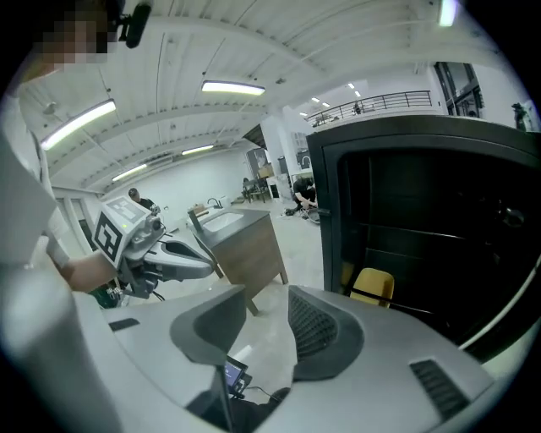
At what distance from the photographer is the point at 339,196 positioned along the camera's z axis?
16.0 cm

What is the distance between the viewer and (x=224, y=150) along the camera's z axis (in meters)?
4.33

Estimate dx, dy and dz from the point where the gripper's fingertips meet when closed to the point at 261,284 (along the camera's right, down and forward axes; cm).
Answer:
(-5.3, 46.3, 85.7)

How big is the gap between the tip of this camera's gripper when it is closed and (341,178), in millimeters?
157

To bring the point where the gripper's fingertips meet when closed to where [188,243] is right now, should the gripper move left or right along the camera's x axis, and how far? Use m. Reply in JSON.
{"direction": "left", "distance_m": 0.141}

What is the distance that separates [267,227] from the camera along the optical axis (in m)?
0.92

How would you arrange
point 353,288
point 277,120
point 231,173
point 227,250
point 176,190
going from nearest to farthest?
1. point 353,288
2. point 227,250
3. point 277,120
4. point 176,190
5. point 231,173

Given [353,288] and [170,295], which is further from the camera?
[170,295]

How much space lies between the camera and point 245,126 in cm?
366.9

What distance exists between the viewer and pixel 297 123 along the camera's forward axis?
10.755ft

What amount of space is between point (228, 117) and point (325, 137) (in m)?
4.04

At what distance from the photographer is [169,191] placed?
3554 mm

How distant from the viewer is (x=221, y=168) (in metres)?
4.43

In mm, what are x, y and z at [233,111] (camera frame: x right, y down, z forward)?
(-872, -2701, 2528)

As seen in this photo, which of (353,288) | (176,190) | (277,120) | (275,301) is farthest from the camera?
(176,190)

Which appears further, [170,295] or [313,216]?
[313,216]

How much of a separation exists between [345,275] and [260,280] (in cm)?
82.1

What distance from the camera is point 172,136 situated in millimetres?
2620

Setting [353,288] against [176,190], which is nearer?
[353,288]

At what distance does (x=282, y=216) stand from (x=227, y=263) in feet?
7.07

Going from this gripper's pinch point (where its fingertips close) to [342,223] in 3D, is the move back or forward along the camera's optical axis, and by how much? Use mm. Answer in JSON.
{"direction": "forward", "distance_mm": 74}

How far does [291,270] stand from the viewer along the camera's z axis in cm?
132.6

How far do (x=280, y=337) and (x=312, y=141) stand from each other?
1135mm

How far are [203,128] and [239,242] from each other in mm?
3934

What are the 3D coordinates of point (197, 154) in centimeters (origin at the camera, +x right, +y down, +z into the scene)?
(-250.1, -231.1, 382.7)

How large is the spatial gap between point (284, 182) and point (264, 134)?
167.4 centimetres

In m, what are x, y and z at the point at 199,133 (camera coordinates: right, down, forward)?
(-2.105, -2.629, 3.120)
